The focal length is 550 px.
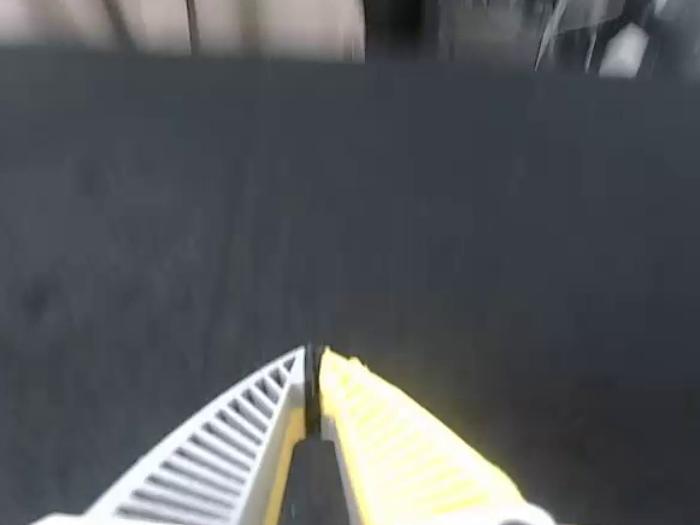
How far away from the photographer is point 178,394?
248 mm

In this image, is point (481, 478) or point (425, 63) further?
point (425, 63)

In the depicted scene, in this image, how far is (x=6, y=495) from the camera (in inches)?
9.00

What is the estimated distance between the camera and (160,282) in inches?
10.68

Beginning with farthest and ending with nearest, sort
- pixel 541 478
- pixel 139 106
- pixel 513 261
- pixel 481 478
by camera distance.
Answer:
pixel 139 106 → pixel 513 261 → pixel 541 478 → pixel 481 478

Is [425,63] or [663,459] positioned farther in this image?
[425,63]

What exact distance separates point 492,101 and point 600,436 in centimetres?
18.8

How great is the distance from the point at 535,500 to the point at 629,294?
0.359 feet

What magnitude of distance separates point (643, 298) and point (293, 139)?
0.653 ft

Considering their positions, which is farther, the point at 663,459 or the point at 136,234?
the point at 136,234

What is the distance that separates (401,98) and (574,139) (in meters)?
0.099

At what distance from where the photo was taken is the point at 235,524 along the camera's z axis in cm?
7.5

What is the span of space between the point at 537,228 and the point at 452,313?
6.7cm

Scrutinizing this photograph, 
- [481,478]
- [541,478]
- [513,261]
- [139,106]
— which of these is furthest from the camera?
[139,106]

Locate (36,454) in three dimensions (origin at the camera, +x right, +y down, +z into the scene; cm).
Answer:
(-13.6, 8.3, 23.6)

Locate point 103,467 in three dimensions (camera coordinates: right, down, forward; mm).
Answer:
(-106, 88, 234)

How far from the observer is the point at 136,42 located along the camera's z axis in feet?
1.119

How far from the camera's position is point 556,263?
0.276 metres

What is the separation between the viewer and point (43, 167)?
300 millimetres

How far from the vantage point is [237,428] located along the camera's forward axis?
0.097 meters

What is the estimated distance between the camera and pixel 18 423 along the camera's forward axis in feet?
0.792

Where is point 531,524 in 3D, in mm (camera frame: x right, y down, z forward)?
(24, 35, 73)

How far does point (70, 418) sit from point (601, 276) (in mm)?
258
